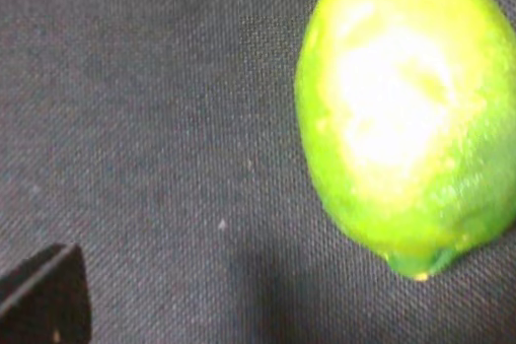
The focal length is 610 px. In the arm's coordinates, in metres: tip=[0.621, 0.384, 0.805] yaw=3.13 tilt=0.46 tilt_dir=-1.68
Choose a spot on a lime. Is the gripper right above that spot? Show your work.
Lime: at (418, 106)
Where the gripper would land: (309, 238)
Offset right in the image ≈ 0.023 m
Offset up in the image ≈ 0.036 m
Image right, in the arm's axes = (cos(yaw), sin(yaw)) = (cos(3.13), sin(3.13)) = (-1.000, 0.012)
Image up, in the arm's axes = (-sin(yaw), cos(yaw)) = (-0.012, -1.000)
Move = offset right × image right + offset up × image up = 0.023 × (-1.000, 0.012) + 0.036 × (-0.012, -1.000) = (-0.023, -0.036) m
New position = tip + move = (0.621, 0.384) + (-0.023, -0.036) = (0.598, 0.348) m
Distance to move = √((-0.023)² + (-0.036)²) = 0.043 m
Lined up (within 0.02 m)? 0.043 ≥ 0.02, so no
